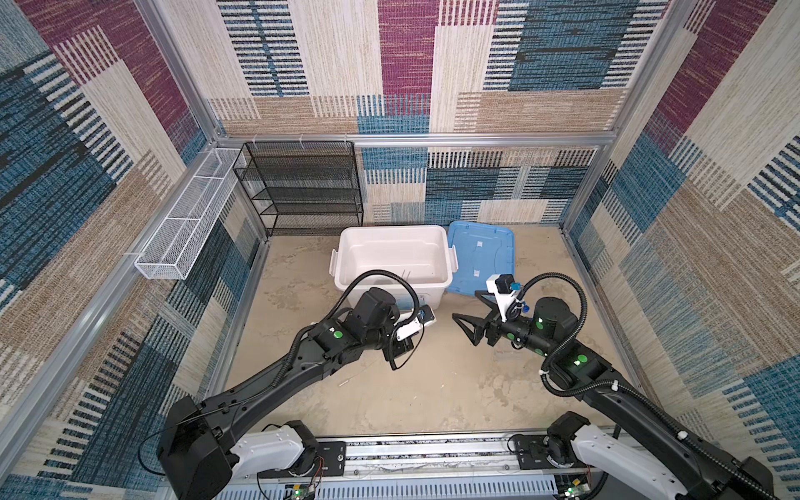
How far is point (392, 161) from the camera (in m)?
1.065
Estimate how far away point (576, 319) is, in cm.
54.6
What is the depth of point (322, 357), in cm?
50.7
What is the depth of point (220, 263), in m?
0.979
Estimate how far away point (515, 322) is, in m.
0.637
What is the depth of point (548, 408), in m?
0.818
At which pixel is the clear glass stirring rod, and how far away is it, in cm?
(346, 381), 86.1 cm
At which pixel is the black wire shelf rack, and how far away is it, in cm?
(292, 186), 111.7 cm
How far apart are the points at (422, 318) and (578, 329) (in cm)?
27.9
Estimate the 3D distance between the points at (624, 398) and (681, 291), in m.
0.444
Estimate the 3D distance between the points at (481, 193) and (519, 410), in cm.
73.3
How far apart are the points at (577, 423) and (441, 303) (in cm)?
44.8
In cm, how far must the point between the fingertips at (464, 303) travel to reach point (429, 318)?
12.6
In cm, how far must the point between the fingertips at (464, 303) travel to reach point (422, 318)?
13.6
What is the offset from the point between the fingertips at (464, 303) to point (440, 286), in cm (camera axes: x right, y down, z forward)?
-3.8, -2.6, 14.6
